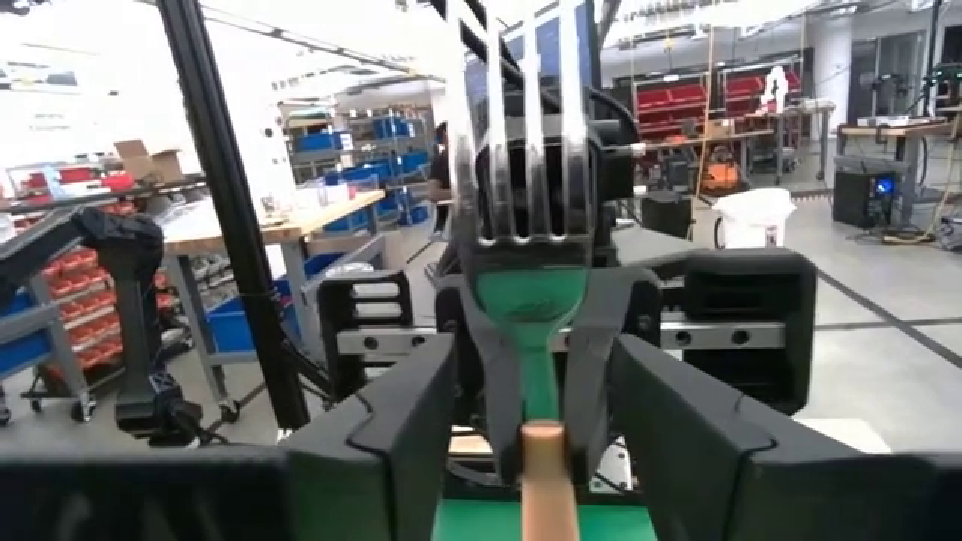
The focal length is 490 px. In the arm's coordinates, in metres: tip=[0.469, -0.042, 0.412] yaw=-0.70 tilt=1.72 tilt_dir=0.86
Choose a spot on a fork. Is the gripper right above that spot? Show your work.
Fork: pixel (526, 269)
Where the gripper would land: (527, 354)
Error right in the image ≈ 0.001 m
Error up in the image ≈ 0.000 m
Image right, in the arm's axes = (cos(yaw), sin(yaw)) = (cos(-0.70), sin(-0.70)) = (0.765, -0.644)
Image up, in the arm's axes = (-sin(yaw), cos(yaw)) = (0.644, 0.765)
Move = error right × image right + error up × image up = 0.001 × (0.765, -0.644) + 0.000 × (0.644, 0.765) = (0.001, -0.001) m
Goal = tip + move = (0.469, -0.042) + (0.001, -0.001) = (0.470, -0.043) m
Length of the move = √(0.001² + (-0.001)²) = 0.001 m
Lined up (within 0.02 m)? 0.001 < 0.02, so yes
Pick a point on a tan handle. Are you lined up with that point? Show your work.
Tan handle: pixel (549, 508)
Where the gripper would land: (527, 354)
Error right in the image ≈ 0.001 m
Error up in the image ≈ -0.003 m
Image right, in the arm's axes = (cos(yaw), sin(yaw)) = (cos(-0.70), sin(-0.70)) = (0.765, -0.644)
Image up, in the arm's axes = (-sin(yaw), cos(yaw)) = (0.644, 0.765)
Move = error right × image right + error up × image up = 0.001 × (0.765, -0.644) + (-0.003) × (0.644, 0.765) = (-0.001, -0.003) m
Goal = tip + move = (0.469, -0.042) + (-0.001, -0.003) = (0.468, -0.045) m
Length of the move = √((-0.001)² + (-0.003)²) = 0.003 m
Lined up (within 0.02 m)? 0.003 < 0.02, so yes
